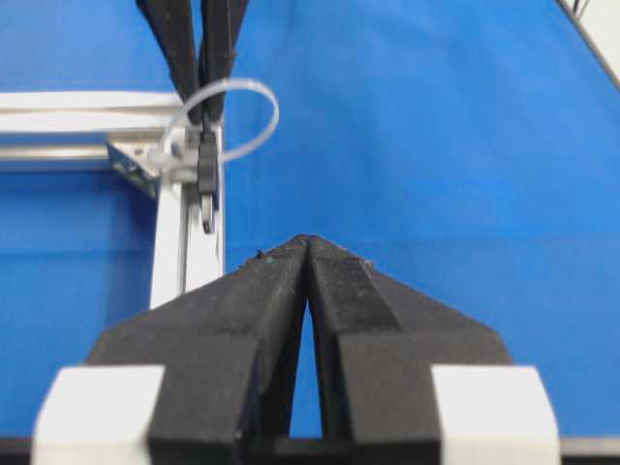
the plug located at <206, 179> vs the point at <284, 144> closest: The plug located at <206, 179>.
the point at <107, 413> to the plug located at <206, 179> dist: 185 mm.
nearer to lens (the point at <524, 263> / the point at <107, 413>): The point at <107, 413>.
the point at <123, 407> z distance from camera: 65 mm.
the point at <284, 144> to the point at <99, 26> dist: 170 mm.
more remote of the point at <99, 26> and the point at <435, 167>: The point at <99, 26>.
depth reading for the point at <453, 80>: 404 mm.
